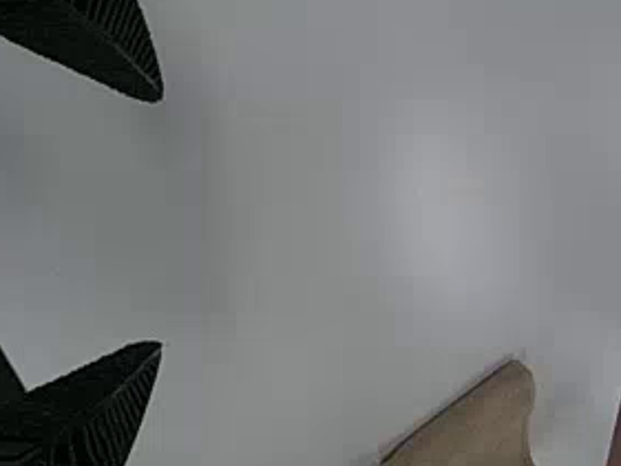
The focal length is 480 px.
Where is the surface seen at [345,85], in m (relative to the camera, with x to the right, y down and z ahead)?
(0.021, -0.085, 0.273)

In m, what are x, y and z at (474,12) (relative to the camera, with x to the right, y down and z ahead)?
(0.104, -0.141, 0.291)

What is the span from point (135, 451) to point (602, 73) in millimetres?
440

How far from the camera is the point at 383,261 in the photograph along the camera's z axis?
33.9cm

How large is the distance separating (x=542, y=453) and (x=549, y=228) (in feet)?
1.151

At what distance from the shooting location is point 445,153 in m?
0.326

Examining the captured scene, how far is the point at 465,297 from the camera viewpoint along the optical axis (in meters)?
0.398

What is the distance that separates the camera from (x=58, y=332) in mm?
256

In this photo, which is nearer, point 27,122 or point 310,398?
point 27,122

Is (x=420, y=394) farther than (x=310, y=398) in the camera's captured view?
Yes

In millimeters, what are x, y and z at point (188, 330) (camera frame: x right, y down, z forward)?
(-71, 57, 290)

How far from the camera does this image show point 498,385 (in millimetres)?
451

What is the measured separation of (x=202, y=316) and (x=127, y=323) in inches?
1.61

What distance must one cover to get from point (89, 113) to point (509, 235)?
1.056ft

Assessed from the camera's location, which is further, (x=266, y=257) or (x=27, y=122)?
(x=266, y=257)

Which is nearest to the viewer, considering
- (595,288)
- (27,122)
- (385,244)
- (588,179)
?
(27,122)

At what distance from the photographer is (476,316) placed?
41.4cm

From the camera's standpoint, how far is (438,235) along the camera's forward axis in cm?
35.4

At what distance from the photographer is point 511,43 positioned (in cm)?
31.4

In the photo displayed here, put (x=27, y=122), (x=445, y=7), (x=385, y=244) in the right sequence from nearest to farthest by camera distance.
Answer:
(x=27, y=122), (x=445, y=7), (x=385, y=244)

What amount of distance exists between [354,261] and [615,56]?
27.7 centimetres

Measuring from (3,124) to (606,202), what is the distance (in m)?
0.478

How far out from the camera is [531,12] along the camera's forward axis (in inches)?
12.26
